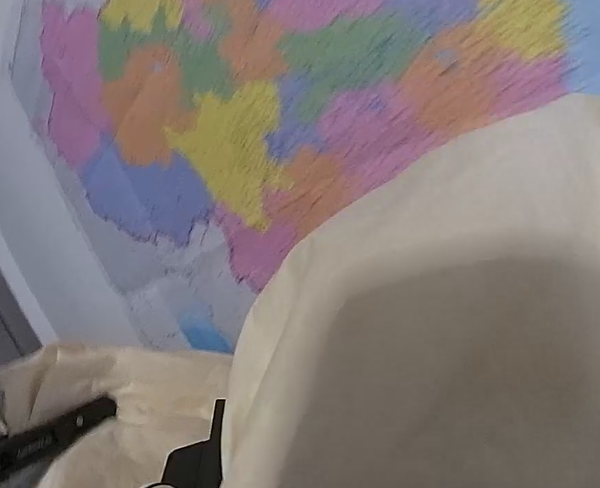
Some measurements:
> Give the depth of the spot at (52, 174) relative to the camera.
69.0 centimeters
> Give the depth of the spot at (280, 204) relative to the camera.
37.6 centimeters
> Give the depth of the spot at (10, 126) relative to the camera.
75.0 centimeters
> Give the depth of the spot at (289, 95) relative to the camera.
31.6 centimeters
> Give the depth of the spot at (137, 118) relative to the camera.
44.7 centimeters
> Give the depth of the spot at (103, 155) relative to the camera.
53.3 centimeters
